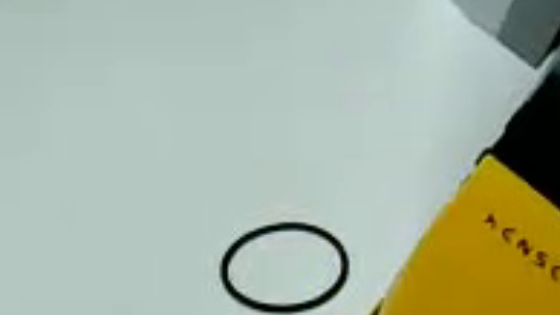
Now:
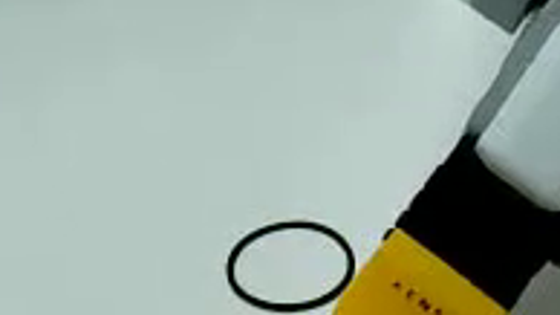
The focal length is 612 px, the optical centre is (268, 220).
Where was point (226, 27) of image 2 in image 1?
[219, 29]
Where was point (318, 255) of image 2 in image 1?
[312, 257]
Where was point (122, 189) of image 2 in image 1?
[116, 190]
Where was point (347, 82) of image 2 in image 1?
[341, 85]
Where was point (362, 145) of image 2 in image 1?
[355, 148]
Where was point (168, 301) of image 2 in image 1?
[163, 303]
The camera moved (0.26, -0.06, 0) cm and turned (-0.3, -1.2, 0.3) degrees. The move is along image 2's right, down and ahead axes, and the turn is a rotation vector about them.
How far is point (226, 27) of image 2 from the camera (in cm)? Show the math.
Match in image 1: (219, 29)
Lens distortion: too large to triangulate
Depth by eye ≈ 39.7 cm
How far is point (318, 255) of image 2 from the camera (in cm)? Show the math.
Match in image 1: (312, 257)
Lens distortion: small
Without the rotation = (312, 257) rotated by (0.3, 1.2, -0.3) degrees = (325, 254)
Parallax in x = 325 - 318 = 7 px, too small to triangulate
Depth by eye ≈ 21.4 cm
